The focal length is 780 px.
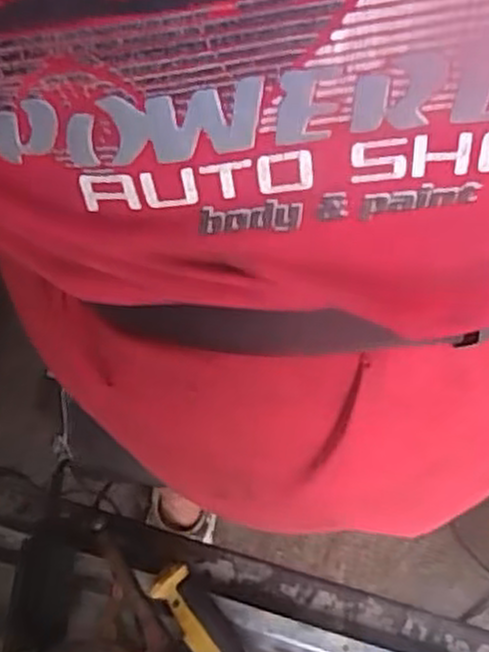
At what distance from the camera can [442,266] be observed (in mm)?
275

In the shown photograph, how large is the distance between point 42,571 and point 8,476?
0.485 ft

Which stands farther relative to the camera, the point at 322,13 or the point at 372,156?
the point at 372,156

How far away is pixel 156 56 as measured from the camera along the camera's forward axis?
20.6cm

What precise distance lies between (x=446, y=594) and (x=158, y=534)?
0.679 metres

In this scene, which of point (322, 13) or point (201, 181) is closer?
point (322, 13)

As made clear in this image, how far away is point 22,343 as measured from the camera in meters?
1.442

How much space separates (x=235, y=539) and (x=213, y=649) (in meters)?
0.551

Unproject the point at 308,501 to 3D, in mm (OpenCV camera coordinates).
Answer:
(28, 81, 379)

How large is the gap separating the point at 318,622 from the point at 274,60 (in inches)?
30.71

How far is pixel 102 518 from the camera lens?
88.2cm

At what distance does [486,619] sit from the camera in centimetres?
135.4

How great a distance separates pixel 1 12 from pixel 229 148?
0.249 ft

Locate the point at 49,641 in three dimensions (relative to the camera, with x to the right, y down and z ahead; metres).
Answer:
(-0.208, 0.328, 0.823)

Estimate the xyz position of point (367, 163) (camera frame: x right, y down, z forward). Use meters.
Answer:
(0.036, -0.050, 0.238)

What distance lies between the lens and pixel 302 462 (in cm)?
35.0

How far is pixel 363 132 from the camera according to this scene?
0.748 ft

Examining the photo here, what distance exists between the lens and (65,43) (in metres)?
0.206

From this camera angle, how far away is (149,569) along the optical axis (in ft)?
2.864

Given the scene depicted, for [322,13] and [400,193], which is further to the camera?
[400,193]

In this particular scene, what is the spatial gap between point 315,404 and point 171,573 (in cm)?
58.0
